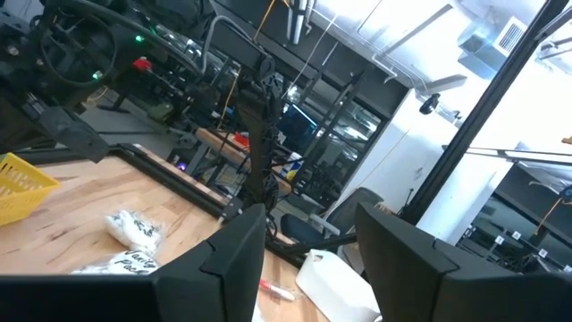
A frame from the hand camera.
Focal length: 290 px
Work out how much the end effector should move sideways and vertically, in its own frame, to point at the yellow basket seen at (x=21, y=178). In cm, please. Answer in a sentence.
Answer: It's 35.4 centimetres to the left and 8.7 centimetres down in the gripper's frame.
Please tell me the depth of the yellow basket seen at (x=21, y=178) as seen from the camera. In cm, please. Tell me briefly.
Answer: Estimated at 36.8 centimetres.
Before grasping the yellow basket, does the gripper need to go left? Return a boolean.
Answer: true
